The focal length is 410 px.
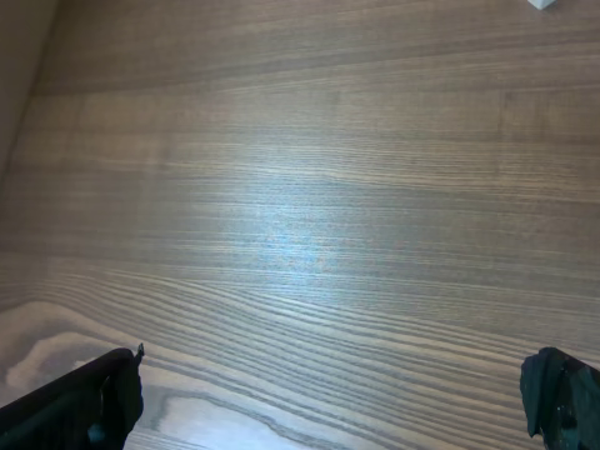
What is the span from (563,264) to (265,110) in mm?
337

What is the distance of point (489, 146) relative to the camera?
0.36 metres

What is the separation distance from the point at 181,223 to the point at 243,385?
0.620 feet

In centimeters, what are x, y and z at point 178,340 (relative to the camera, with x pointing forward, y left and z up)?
(43.7, 12.6, -12.1)

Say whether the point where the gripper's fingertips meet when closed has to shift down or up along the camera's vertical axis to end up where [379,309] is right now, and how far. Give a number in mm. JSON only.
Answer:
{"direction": "down", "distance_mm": 43}

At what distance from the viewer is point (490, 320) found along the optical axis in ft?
1.08

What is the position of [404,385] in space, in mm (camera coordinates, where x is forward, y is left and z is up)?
(345, -91, -140)

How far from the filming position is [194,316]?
0.44 meters

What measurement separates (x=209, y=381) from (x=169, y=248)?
152mm

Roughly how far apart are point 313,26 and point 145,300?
0.36 meters

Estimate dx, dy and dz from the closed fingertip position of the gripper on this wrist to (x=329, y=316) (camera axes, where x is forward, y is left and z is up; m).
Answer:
(0.288, -0.020, -0.053)

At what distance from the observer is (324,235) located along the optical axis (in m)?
0.40

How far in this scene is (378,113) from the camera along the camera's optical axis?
412mm

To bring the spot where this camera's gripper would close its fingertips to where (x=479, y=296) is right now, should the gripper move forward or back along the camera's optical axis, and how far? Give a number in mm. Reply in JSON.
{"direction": "forward", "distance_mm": 243}

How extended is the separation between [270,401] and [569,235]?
30.7cm

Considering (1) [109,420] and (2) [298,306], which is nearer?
(1) [109,420]

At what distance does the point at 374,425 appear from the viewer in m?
0.35

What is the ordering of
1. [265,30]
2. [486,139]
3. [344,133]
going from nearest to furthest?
[486,139], [344,133], [265,30]

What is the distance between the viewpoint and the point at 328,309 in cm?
38.5

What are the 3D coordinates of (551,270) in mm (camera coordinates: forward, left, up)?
(321, -211, -38)

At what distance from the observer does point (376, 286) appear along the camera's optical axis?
372 millimetres

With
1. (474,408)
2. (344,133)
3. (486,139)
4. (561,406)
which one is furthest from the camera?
(344,133)

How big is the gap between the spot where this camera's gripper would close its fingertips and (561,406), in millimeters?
49

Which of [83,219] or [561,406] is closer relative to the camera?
[561,406]

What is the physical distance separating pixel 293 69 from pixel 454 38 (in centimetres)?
17.7

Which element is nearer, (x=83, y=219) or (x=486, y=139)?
(x=486, y=139)

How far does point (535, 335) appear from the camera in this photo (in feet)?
1.03
